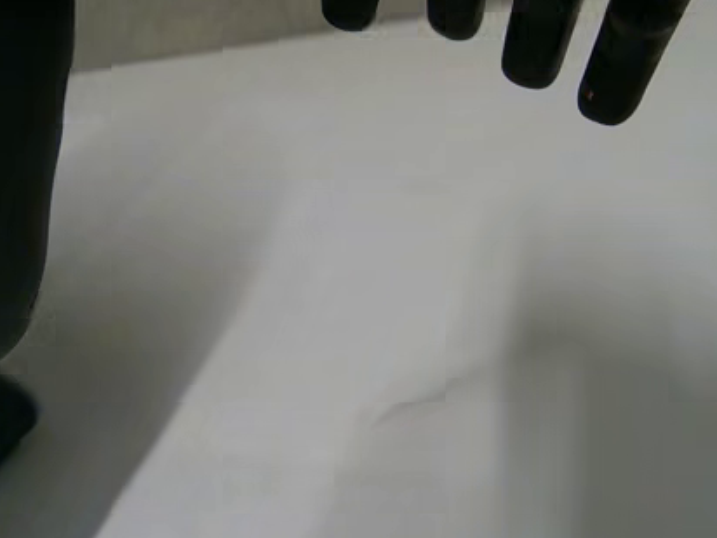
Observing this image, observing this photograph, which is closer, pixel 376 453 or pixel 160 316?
pixel 376 453

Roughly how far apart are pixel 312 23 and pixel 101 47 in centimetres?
26.5

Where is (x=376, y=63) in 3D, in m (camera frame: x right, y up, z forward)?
(0.015, 0.174, 0.578)

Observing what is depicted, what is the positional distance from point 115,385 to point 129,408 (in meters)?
0.018

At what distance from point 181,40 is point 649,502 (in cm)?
70.4

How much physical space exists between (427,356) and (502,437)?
49mm

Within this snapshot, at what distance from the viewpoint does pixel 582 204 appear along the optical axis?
1.076 feet

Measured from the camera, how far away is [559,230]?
314mm

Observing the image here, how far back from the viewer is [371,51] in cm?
61.3

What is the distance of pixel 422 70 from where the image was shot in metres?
0.538

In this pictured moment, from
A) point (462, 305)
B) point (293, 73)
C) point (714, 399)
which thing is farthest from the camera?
point (293, 73)

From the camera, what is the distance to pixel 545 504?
203 mm

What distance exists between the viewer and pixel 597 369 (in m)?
0.242

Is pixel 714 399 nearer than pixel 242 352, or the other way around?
pixel 714 399

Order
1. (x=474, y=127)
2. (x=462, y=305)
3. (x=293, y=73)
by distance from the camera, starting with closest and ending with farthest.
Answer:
(x=462, y=305)
(x=474, y=127)
(x=293, y=73)

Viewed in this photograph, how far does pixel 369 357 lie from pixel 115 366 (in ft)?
0.376

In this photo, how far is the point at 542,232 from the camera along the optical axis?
12.43 inches

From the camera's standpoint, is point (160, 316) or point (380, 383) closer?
point (380, 383)

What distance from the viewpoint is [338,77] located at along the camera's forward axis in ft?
1.856

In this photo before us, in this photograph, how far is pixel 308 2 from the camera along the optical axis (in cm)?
69.8

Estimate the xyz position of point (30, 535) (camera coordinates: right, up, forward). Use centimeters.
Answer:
(-11.2, -9.1, 22.9)

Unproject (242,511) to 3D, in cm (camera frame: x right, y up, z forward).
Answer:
(-3.7, -7.8, 22.1)

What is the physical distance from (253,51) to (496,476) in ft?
1.960
